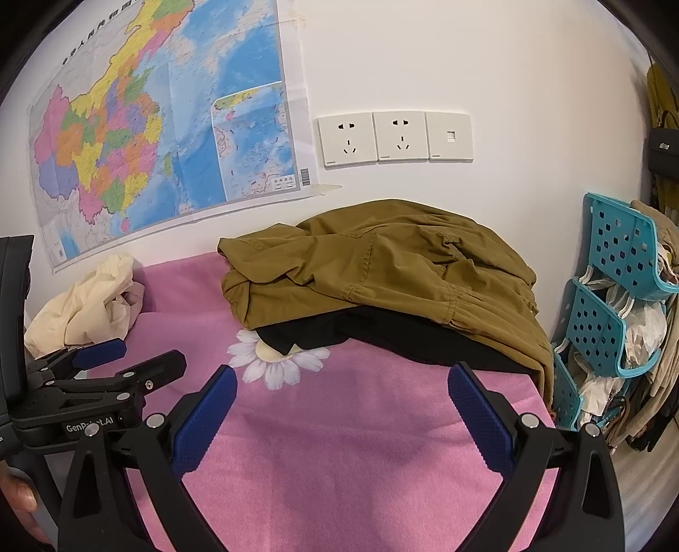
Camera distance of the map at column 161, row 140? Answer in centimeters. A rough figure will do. About 29 centimeters.
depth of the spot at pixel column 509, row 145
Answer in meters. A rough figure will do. Looks like 0.31 meters.
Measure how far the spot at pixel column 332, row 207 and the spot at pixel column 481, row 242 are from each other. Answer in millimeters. I'd say 241 millimeters.
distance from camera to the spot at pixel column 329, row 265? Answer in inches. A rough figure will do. The depth is 13 inches.
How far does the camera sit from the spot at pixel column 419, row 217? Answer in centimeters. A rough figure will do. It's roughly 37 centimeters from the lens.
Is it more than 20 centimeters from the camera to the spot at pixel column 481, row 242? yes
